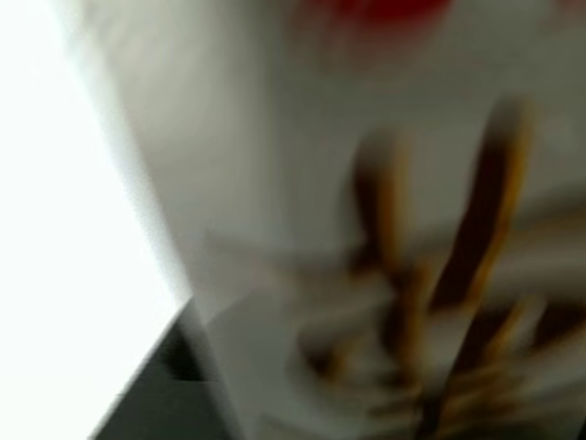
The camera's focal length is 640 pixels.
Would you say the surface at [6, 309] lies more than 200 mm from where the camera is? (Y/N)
Y

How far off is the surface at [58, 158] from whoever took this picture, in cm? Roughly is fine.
37 cm

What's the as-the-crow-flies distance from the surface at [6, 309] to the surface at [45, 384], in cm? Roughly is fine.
5 cm

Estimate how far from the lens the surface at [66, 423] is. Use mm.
267 mm

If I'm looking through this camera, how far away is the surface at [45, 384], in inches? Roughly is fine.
11 in

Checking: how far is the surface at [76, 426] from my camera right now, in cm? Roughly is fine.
27 cm

